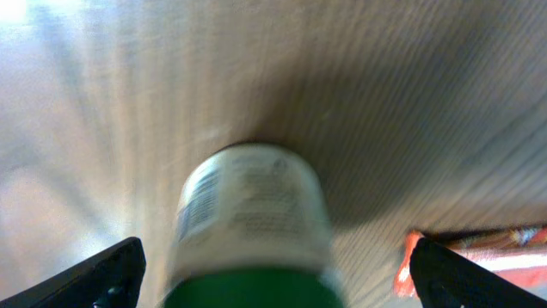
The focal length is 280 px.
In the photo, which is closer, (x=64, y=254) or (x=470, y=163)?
(x=470, y=163)

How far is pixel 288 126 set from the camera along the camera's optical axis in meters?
0.13

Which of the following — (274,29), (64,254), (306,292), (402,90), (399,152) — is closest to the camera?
(306,292)

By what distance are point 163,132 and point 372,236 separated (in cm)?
15.3

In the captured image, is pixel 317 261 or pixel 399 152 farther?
pixel 399 152

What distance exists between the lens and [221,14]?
3.78 inches

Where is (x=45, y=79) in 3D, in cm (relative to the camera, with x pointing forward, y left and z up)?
(10.7, 8.8, 2.9)

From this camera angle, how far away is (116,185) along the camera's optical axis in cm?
14.6

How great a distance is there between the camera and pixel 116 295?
83mm

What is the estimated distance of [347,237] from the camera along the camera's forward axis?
0.636 ft

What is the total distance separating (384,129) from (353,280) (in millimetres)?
158

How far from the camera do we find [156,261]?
0.641 ft

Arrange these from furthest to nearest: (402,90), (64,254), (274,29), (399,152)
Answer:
(64,254) > (399,152) > (402,90) > (274,29)

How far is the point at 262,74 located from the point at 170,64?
35mm

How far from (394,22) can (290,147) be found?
68 millimetres

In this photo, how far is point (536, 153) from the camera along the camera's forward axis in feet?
0.50

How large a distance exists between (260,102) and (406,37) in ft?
0.20

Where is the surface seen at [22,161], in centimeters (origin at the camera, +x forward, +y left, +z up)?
(13.1, 11.8, -0.3)

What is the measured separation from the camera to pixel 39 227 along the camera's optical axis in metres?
0.16

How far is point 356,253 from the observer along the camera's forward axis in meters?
0.21

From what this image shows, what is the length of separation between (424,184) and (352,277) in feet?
0.38

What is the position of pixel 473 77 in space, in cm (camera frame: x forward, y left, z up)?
(11.9, -8.6, 3.3)

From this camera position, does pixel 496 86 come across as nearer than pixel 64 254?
Yes
